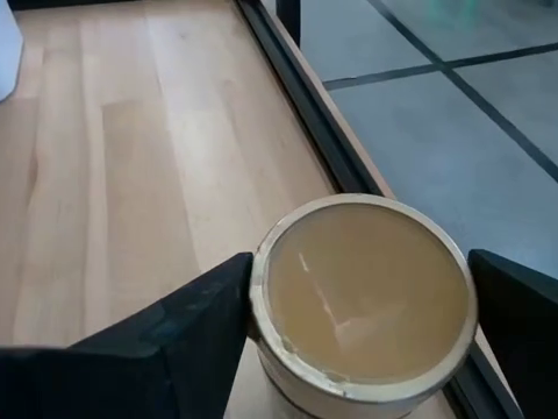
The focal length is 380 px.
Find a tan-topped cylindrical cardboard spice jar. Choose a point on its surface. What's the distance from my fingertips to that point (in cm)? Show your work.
Where the fingertips would meet: at (358, 274), depth ≈ 10.9 cm
Tan-topped cylindrical cardboard spice jar: at (359, 296), depth ≈ 10.7 cm
Ahead = object depth - fingertip depth = 10.7 - 10.9 = -0.2 cm
Right of the fingertips ≈ 0.0 cm
Down from the fingertips ≈ 0.6 cm
Total distance = √(ahead² + right² + down²) = √((-0.2)² + 0.0² + 0.6²) = 0.6 cm
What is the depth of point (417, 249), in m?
0.108
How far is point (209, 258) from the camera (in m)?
0.224
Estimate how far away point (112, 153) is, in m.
0.274
